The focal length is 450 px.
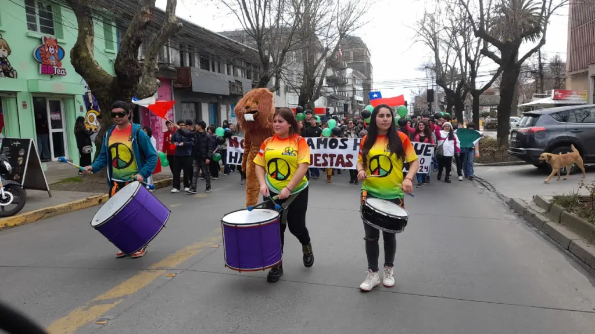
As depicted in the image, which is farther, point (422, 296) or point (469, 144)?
point (469, 144)

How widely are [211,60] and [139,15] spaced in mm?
15965

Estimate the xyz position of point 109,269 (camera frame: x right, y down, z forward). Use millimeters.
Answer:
(-1934, 1055, 4621)

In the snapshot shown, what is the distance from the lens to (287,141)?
4195mm

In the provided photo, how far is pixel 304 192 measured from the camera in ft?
14.0

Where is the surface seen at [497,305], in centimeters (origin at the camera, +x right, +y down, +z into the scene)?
(162, 112, 364)

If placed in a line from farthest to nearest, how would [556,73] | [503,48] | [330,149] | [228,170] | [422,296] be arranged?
[556,73] → [503,48] → [228,170] → [330,149] → [422,296]

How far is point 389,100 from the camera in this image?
1381 cm

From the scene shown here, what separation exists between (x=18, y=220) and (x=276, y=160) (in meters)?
5.04

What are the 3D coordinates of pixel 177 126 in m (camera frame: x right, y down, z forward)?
(-2.31, -0.78, 8.66)

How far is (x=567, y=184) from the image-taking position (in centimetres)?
949

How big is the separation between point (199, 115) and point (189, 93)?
1.76 meters

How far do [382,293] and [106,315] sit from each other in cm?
225

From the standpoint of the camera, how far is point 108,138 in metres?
5.09

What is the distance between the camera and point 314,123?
12172 mm

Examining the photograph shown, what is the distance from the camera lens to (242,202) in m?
8.59

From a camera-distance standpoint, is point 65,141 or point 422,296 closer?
point 422,296

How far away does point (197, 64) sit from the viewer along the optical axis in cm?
2441

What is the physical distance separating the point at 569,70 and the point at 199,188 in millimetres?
36138

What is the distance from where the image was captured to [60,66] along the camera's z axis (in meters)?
13.9

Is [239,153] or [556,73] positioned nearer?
[239,153]

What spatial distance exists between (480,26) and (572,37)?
26.1 metres

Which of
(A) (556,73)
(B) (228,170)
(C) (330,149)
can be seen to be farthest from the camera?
(A) (556,73)
